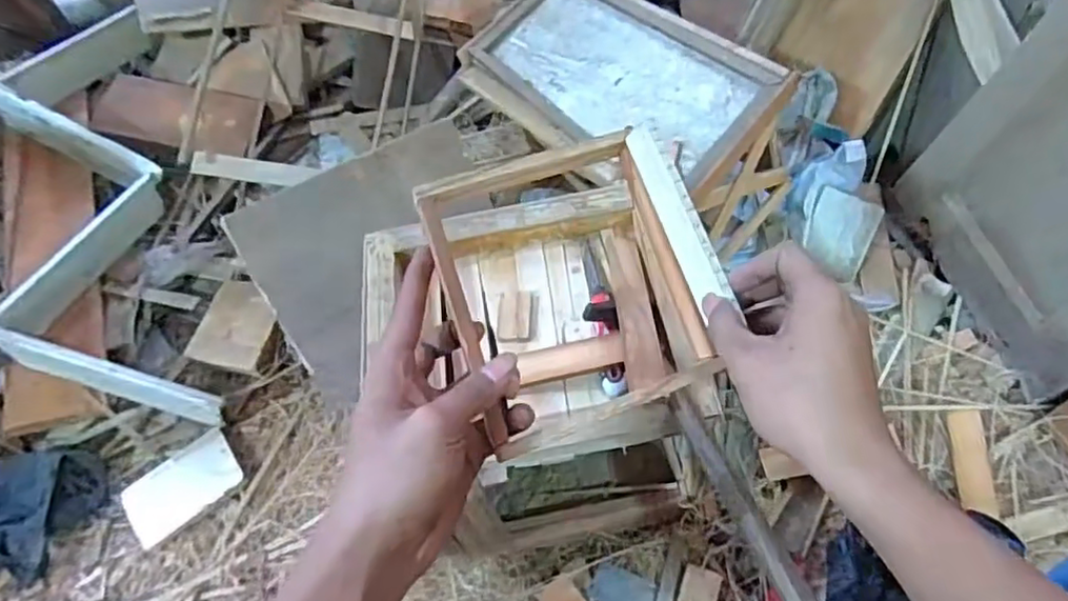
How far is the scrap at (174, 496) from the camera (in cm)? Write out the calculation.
Edges: (130, 524), (233, 453)
Actual span ≈ 15.0 cm
Span in the image = √((233 - 130)² + (524 - 453)²) = 125 px
Focal length ≈ 680 px
Distance from the camera = focal length × actual span / span in the image = 680 × 15.0 / 125 = 81.6 cm
